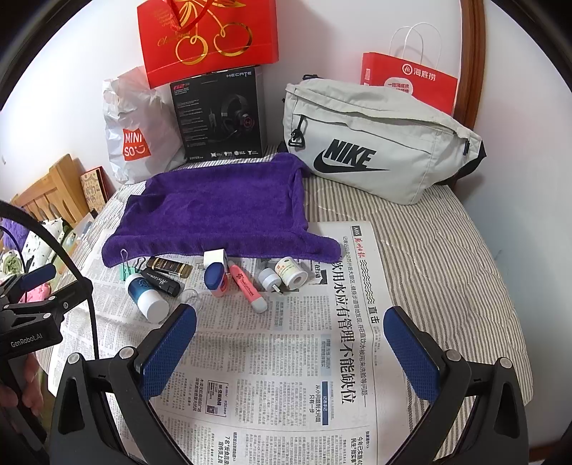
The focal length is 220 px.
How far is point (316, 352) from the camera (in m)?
0.211
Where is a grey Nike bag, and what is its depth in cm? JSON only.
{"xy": [378, 141], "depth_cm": 33.1}
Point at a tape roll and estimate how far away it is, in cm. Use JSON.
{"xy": [286, 268], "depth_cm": 26.2}
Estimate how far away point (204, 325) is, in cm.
23.7
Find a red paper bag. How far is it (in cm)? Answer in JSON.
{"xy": [429, 86], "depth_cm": 33.1}
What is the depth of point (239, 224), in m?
0.348
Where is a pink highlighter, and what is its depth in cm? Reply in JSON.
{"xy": [257, 300], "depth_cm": 25.0}
